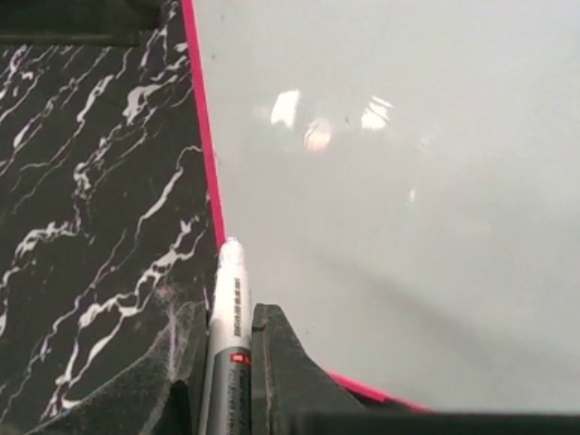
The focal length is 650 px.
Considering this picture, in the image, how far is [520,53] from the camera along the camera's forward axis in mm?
213

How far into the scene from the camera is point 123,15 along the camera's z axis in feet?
0.885

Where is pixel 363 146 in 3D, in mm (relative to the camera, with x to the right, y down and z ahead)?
(30, -29, 268)

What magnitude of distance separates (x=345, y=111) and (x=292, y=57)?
0.031m

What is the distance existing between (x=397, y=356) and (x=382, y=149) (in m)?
0.108

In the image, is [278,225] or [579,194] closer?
[579,194]

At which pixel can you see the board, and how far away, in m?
(558, 146), 0.223 m

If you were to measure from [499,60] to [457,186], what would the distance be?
2.06 inches

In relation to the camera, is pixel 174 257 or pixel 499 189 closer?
pixel 499 189

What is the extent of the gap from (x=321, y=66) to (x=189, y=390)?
0.188 meters

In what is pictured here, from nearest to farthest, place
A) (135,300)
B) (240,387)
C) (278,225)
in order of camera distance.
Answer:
(240,387)
(278,225)
(135,300)

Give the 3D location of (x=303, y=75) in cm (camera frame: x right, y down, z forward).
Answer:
(0.5, -5.8, 26.8)

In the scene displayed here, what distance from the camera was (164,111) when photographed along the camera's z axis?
53.5cm

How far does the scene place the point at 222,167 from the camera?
32.7 centimetres

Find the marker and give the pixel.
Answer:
[228, 387]

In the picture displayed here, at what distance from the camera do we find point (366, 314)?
313 millimetres

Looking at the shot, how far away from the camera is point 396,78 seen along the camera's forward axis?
241 mm

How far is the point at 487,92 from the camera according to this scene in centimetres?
22.5

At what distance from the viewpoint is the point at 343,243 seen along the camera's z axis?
301 mm
